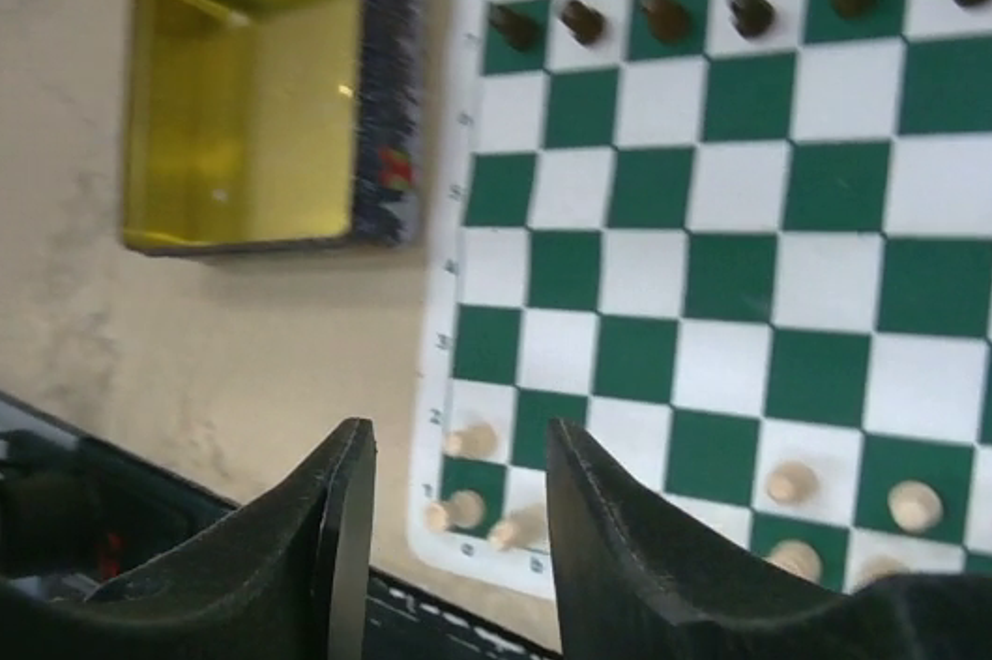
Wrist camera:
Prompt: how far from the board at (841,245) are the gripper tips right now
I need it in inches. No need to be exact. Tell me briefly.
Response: Straight-line range from the fingertips to the board at (841,245): 9 in.

